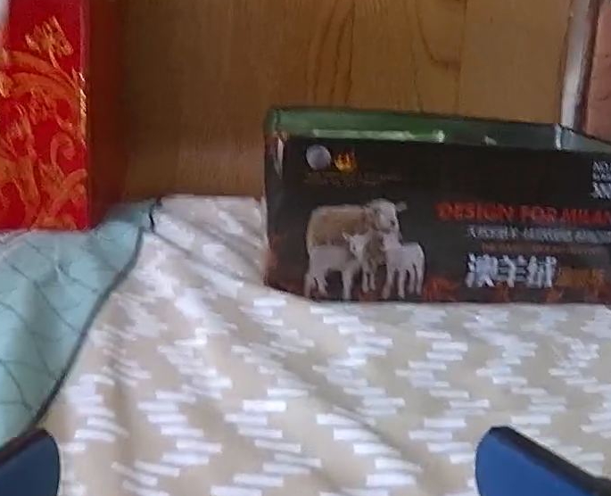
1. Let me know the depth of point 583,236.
approx. 329 millimeters
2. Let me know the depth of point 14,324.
approx. 269 millimeters
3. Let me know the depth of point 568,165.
approx. 317 millimeters
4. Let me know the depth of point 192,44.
approx. 489 millimeters
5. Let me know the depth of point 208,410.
approx. 238 millimeters
